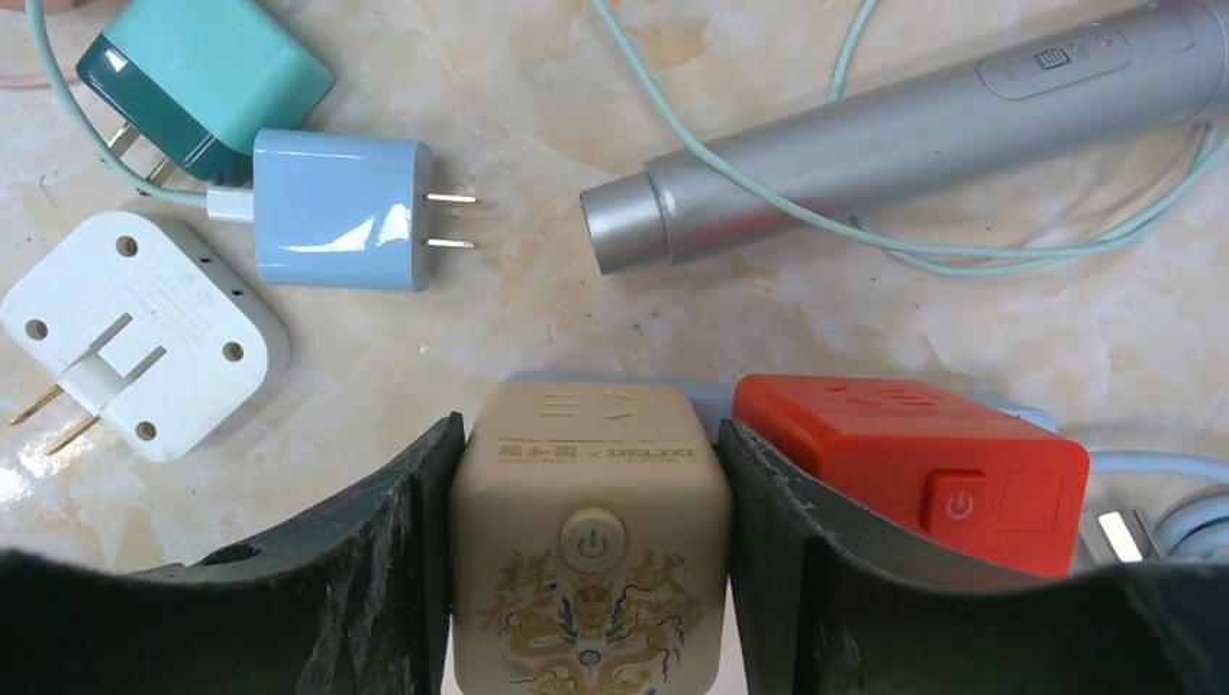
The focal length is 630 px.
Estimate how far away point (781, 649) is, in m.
0.101
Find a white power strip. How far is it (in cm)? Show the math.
Position in the image: (155, 339)
Edges: (42, 263), (206, 434)
Span in pixels = √((206 - 42)² + (434 - 263)²) = 237 px
Actual span ≈ 6.4 cm
Distance = focal length · actual span / span in pixels = 630 · 6.4 / 237 = 17.0 cm
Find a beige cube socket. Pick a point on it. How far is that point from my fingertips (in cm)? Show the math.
Where the fingertips would meet: pixel (598, 438), depth ≈ 14.9 cm
Beige cube socket: pixel (590, 503), depth ≈ 12.0 cm
Forward = object depth - fingertip depth = 12.0 - 14.9 = -2.9 cm
Right of the fingertips ≈ -0.1 cm
Down from the fingertips ≈ 0.9 cm
Straight-line distance = √(forward² + right² + down²) = √((-2.9)² + (-0.1)² + 0.9²) = 3.0 cm
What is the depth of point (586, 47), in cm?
18.8
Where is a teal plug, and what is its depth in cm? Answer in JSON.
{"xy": [193, 65], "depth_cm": 15.8}
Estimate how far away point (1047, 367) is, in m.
0.215
